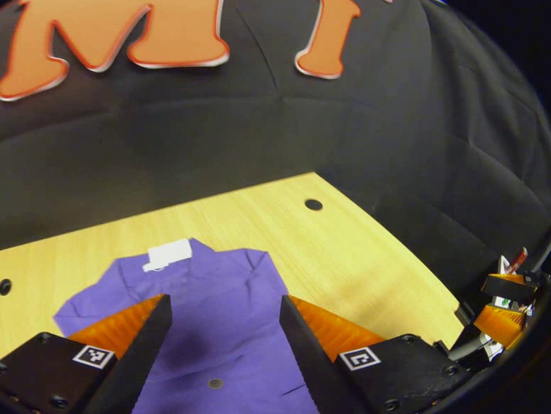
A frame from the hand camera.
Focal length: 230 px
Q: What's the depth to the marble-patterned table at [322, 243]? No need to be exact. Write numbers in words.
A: Not in frame.
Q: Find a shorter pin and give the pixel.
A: Not found.
Q: Find the purple shirt and give the pixel.
A: [220, 328]
Q: Does the spot at [248, 235] fall at a range of less than 200 millimetres from the camera?
A: No.
Q: the spot at [136, 137] or the wooden table at [341, 250] nearer to camera
A: The spot at [136, 137].
